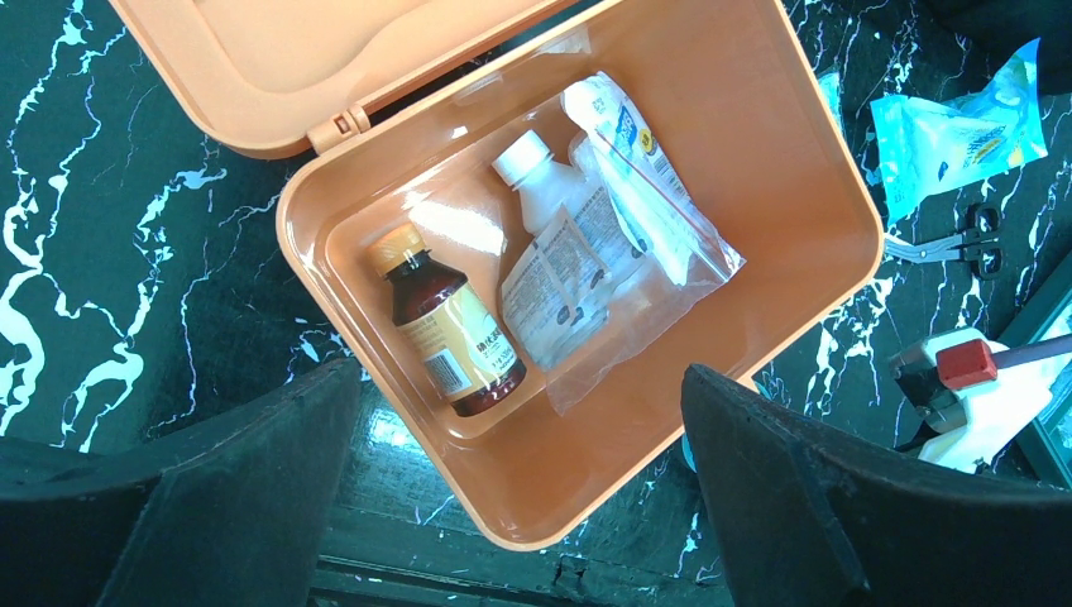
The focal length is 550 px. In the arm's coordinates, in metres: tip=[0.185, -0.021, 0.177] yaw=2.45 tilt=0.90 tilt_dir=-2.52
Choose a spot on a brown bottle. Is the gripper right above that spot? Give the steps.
Brown bottle: at (449, 334)
Spot straight below the gripper: (444, 340)
Gap right in the image ≈ 0.002 m
Gap up in the image ≈ 0.003 m
Image right, in the arm's axes = (cos(yaw), sin(yaw)) = (cos(2.45), sin(2.45)) = (-0.770, 0.638)
Image up, in the arm's axes = (-sin(yaw), cos(yaw)) = (-0.638, -0.770)
Move = gap right × image right + gap up × image up = 0.002 × (-0.770, 0.638) + 0.003 × (-0.638, -0.770) = (-0.003, -0.001) m
Goal = tip + move = (0.185, -0.021) + (-0.003, -0.001) = (0.182, -0.022) m
Distance to move = √((-0.003)² + (-0.001)²) = 0.003 m
Lined up (within 0.02 m)? 0.003 < 0.02, so yes
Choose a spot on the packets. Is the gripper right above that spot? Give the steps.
Packets: at (569, 271)
Spot straight below the gripper: (444, 340)
Gap right in the image ≈ 0.062 m
Gap up in the image ≈ 0.035 m
Image right, in the arm's axes = (cos(yaw), sin(yaw)) = (cos(2.45), sin(2.45)) = (-0.770, 0.638)
Image up, in the arm's axes = (-sin(yaw), cos(yaw)) = (-0.638, -0.770)
Move = gap right × image right + gap up × image up = 0.062 × (-0.770, 0.638) + 0.035 × (-0.638, -0.770) = (-0.070, 0.013) m
Goal = tip + move = (0.185, -0.021) + (-0.070, 0.013) = (0.115, -0.008) m
Distance to move = √((-0.070)² + 0.013²) = 0.071 m
Lined up (within 0.02 m)? 0.071 ≥ 0.02, so no
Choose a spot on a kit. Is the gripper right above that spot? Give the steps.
Kit: at (809, 166)
Spot straight below the gripper: (444, 340)
Gap right in the image ≈ 0.158 m
Gap up in the image ≈ 0.083 m
Image right, in the arm's axes = (cos(yaw), sin(yaw)) = (cos(2.45), sin(2.45)) = (-0.770, 0.638)
Image up, in the arm's axes = (-sin(yaw), cos(yaw)) = (-0.638, -0.770)
Move = gap right × image right + gap up × image up = 0.158 × (-0.770, 0.638) + 0.083 × (-0.638, -0.770) = (-0.175, 0.037) m
Goal = tip + move = (0.185, -0.021) + (-0.175, 0.037) = (0.010, 0.016) m
Distance to move = √((-0.175)² + 0.037²) = 0.179 m
Lined up (within 0.02 m)? 0.179 ≥ 0.02, so no
